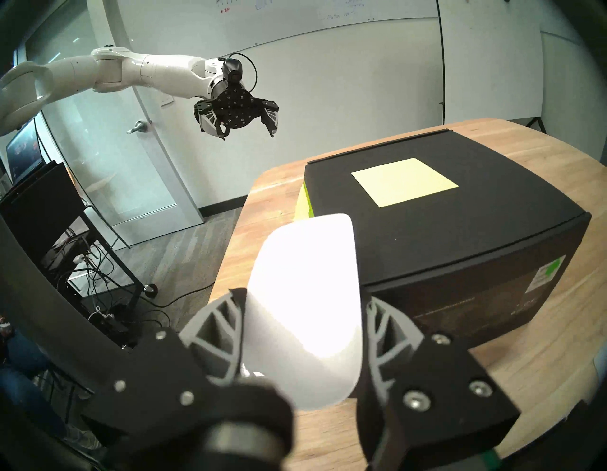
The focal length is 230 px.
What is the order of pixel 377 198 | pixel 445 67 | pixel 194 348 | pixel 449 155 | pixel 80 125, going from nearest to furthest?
pixel 194 348, pixel 377 198, pixel 449 155, pixel 445 67, pixel 80 125

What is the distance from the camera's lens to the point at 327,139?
194.0cm

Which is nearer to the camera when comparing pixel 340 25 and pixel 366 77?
pixel 340 25

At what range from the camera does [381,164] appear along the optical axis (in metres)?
0.256

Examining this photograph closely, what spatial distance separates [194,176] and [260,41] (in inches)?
48.06

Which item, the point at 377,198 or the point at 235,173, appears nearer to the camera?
the point at 377,198

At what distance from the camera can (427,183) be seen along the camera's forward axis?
20.3cm

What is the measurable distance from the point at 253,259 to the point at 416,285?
1.079 ft

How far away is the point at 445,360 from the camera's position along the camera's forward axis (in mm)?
62

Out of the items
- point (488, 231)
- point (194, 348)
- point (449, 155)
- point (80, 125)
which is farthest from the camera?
point (80, 125)

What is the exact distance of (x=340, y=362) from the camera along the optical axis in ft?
0.263

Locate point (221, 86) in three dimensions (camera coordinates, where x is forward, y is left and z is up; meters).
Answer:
(0.407, 0.149, 0.269)

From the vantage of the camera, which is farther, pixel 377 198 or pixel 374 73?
pixel 374 73

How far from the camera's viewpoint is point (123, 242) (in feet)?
7.120

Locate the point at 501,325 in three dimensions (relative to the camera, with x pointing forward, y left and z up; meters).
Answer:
(0.191, -0.198, -0.094)

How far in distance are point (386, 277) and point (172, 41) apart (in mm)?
2113

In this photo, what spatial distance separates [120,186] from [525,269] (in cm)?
257.5

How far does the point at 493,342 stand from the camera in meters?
0.211

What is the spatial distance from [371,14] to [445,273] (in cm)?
210.1

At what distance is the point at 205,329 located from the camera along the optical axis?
8.2 cm

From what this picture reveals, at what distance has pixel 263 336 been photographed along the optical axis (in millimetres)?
92

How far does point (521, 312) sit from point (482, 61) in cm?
219.4

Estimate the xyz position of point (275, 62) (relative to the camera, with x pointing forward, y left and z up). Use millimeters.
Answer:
(1577, 185, 1225)
